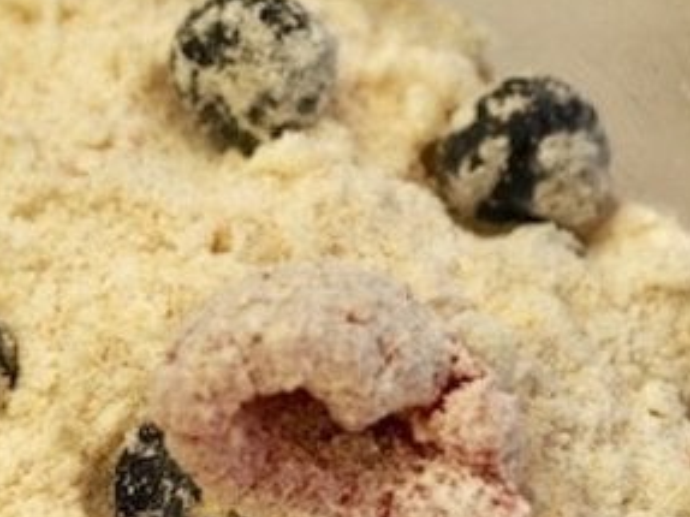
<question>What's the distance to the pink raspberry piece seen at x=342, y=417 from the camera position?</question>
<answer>About 210mm.</answer>
